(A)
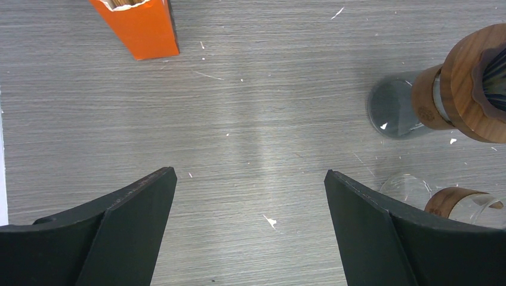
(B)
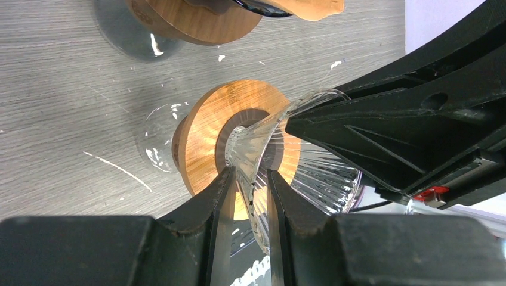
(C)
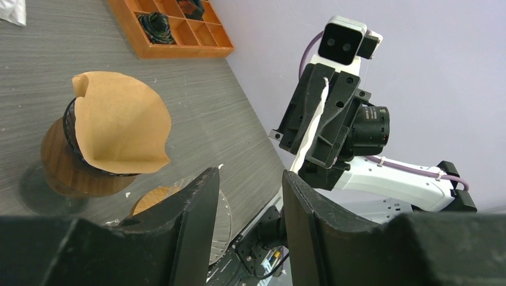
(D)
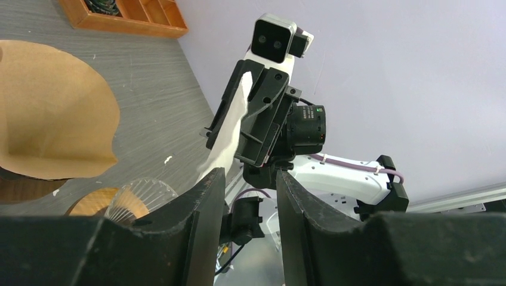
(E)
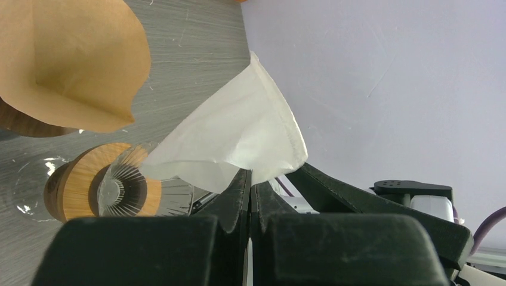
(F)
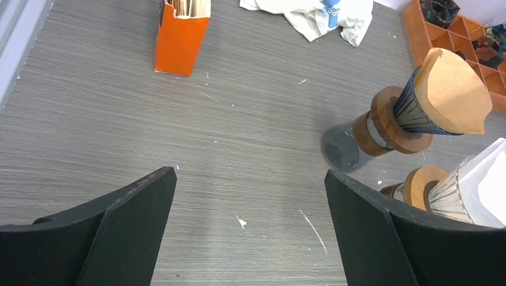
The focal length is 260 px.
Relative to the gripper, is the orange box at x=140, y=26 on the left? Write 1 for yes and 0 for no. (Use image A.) 1
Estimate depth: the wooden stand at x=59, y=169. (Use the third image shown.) 0.249 m.
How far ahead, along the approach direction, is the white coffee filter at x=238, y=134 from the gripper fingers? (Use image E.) 0.028 m.
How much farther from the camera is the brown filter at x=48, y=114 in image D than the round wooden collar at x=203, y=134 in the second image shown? 0.060 m.
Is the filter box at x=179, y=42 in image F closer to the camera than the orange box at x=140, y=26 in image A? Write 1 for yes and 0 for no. 0
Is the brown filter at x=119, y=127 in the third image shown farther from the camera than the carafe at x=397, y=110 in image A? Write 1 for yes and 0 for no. 0
